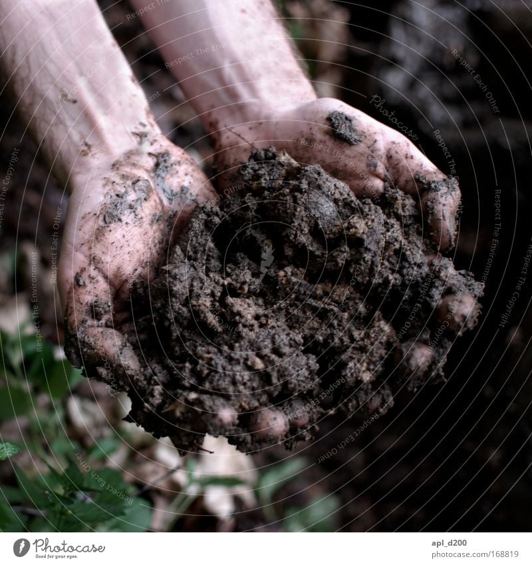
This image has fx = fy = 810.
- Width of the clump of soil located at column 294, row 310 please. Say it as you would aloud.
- seventeen centimetres
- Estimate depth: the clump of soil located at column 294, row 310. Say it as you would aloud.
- forty-one centimetres
